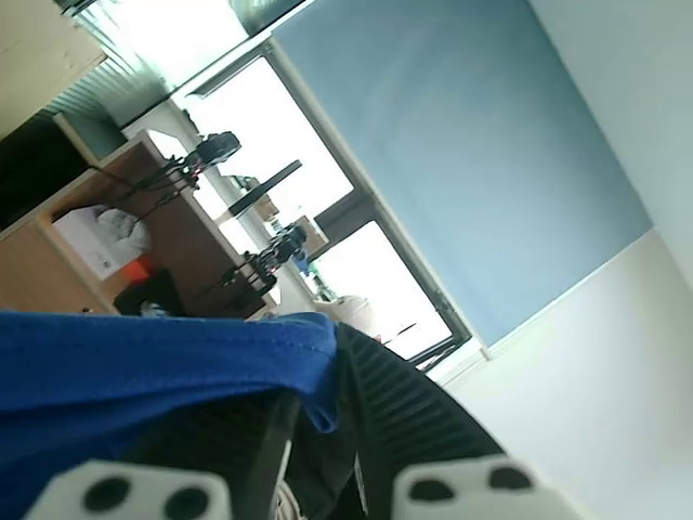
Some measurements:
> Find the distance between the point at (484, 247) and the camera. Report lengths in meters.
approx. 2.40 m
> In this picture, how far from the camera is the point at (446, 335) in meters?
approx. 2.71 m
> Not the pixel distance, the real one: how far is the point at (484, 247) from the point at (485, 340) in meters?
approx. 0.47 m
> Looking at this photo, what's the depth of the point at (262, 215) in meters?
approx. 2.40 m
